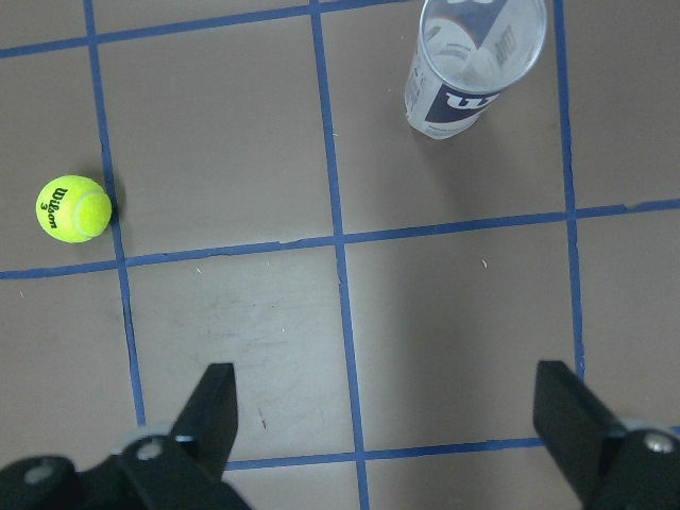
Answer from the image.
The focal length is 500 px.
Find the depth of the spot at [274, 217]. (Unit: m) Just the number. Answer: 0.527
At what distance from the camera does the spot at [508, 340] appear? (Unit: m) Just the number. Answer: 0.523
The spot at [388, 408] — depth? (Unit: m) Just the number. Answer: 0.535
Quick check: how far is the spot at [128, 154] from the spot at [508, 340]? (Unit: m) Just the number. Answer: 0.449
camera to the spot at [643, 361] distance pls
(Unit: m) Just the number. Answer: 0.516
